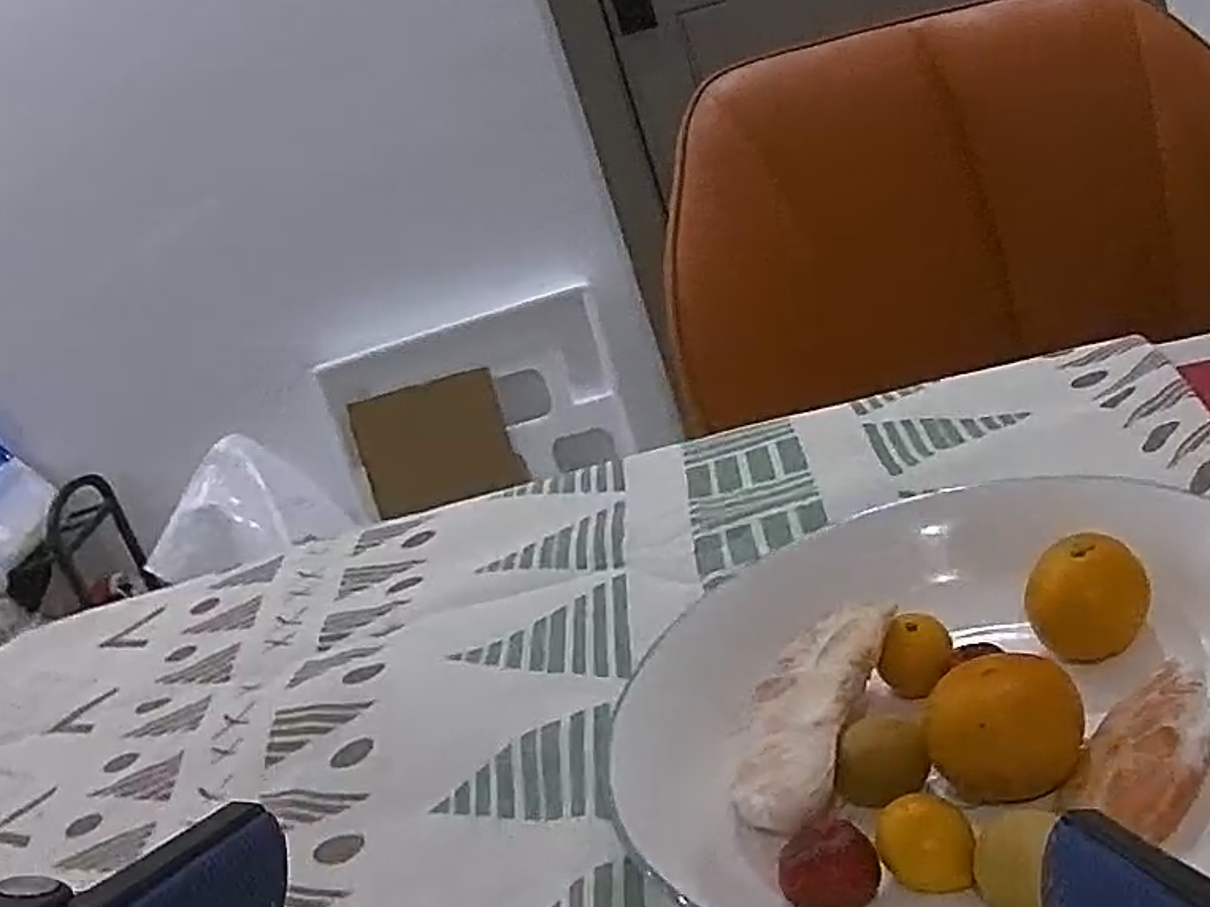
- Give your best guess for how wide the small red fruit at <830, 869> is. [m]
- 0.025 m
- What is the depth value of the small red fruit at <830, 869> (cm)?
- 28.0 cm
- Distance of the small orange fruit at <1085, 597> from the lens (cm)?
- 33.2 cm
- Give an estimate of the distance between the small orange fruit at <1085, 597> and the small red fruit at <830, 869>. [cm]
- 11.7 cm
